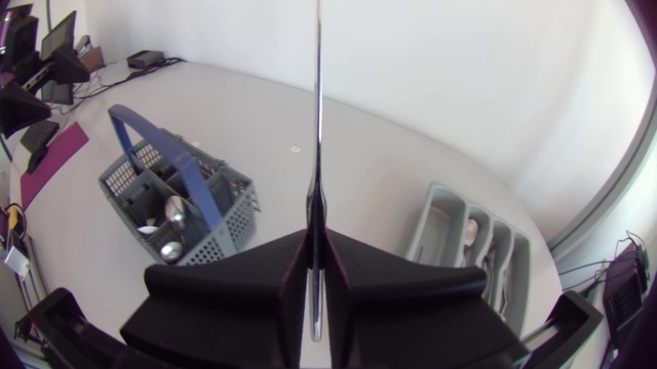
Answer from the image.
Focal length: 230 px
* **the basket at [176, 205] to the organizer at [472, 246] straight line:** 50.0 cm
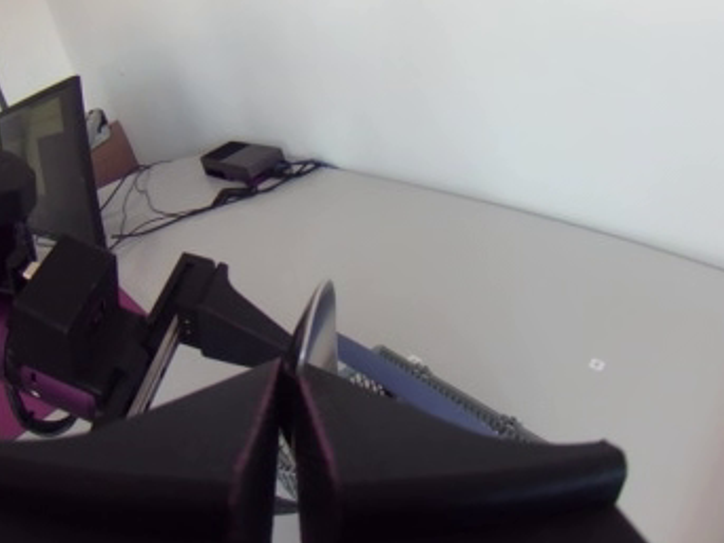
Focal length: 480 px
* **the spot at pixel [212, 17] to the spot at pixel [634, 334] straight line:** 78.9 cm
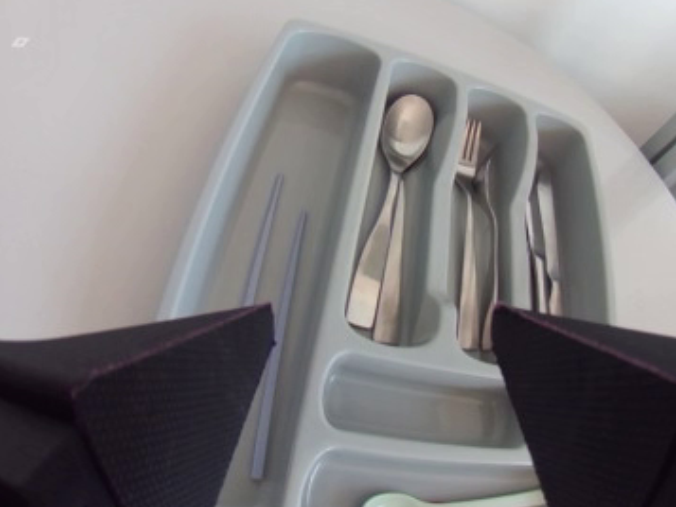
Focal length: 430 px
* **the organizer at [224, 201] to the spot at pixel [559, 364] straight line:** 22.4 cm
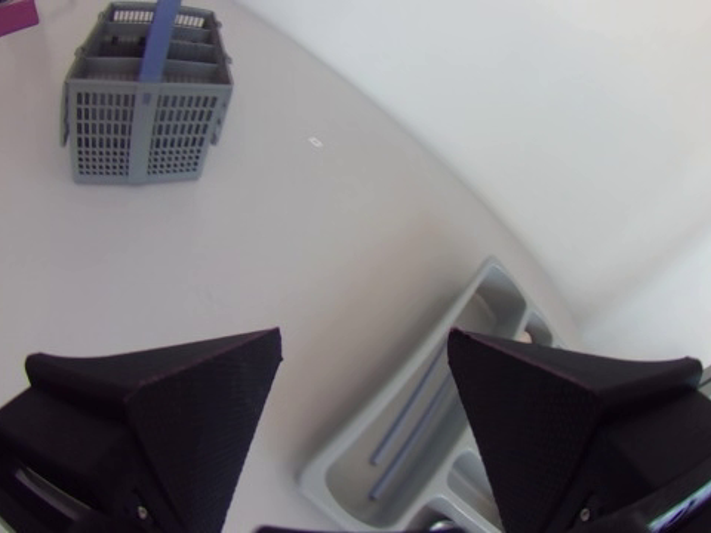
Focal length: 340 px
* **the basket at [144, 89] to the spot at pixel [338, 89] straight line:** 49.5 cm
